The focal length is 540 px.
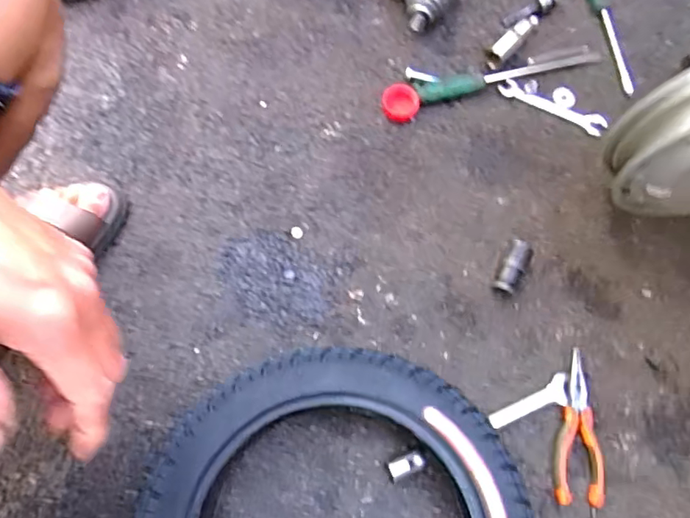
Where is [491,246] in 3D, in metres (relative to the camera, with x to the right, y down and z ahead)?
(0.176, -0.015, 0.648)

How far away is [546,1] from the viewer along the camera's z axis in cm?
73.3

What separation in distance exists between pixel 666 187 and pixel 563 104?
0.206 m

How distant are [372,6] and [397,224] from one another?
0.323m

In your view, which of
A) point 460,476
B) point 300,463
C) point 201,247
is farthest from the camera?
point 201,247

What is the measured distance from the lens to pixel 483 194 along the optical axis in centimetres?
66.6

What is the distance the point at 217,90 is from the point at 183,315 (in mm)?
297

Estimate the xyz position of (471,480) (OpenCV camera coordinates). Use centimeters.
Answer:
(11.8, 20.5, 50.1)

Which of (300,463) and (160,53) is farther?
(160,53)

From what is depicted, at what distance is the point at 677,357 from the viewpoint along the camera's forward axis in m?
0.601

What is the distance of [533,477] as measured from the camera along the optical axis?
0.564 meters

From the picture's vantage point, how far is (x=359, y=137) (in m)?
0.681

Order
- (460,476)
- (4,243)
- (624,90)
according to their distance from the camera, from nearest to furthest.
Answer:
1. (4,243)
2. (460,476)
3. (624,90)

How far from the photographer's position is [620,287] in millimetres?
624

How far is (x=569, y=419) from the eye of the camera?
55.8 cm

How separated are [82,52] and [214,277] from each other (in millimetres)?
358

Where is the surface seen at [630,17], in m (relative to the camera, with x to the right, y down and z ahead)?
(0.400, -0.339, 0.758)

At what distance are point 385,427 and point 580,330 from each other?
0.811ft

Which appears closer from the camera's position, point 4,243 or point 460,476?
point 4,243

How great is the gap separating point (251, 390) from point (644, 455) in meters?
0.417

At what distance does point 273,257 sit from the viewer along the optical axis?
0.634m

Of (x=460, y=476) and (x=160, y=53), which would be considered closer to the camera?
(x=460, y=476)

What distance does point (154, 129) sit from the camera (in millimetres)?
677
